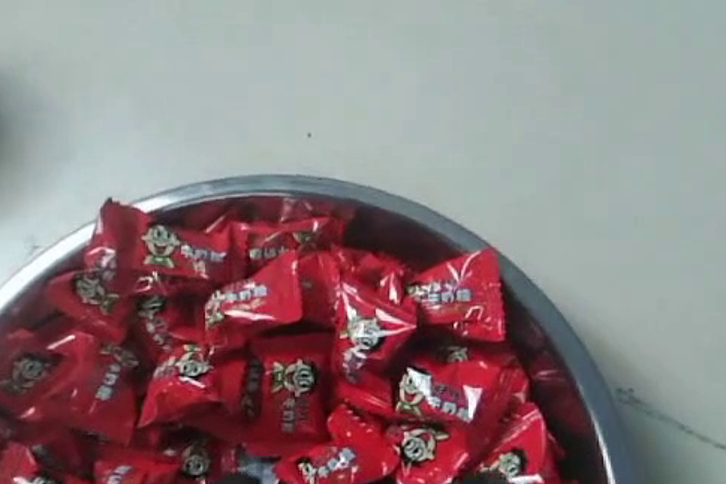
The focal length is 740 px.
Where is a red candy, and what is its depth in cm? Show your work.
Location: (455, 292)
Edge pixels: (418, 304), (500, 294)
Span in the image = √((500 − 418)² + (304 − 294)²) = 83 px
True span ≈ 2.6 cm
Distance = focal length × true span / span in the image = 740 × 2.6 / 83 = 23.2 cm
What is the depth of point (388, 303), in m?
0.236
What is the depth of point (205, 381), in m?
0.239
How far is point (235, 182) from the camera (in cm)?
26.3
